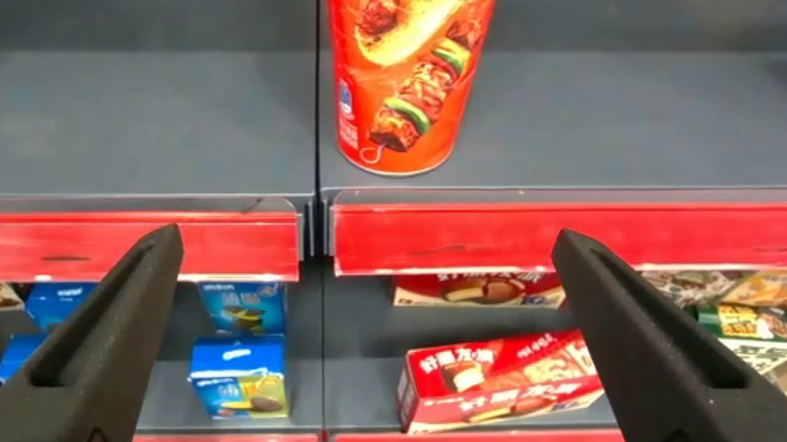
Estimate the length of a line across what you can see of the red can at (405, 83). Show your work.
Physical size ≈ 6.5 cm
Opposite edges: (335, 83), (471, 83)
Apparent size = 471 − 335 = 136 px
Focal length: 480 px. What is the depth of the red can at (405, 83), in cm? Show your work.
Depth = focal length × physical size / apparent size = 480 × 6.5 / 136 = 22.9 cm
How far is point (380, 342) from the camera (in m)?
0.617
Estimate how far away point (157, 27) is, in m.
0.372
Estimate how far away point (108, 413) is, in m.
0.083
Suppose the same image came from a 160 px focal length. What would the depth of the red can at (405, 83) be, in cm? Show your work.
Depth = focal length × physical size / apparent size = 160 × 6.5 / 136 = 7.6 cm
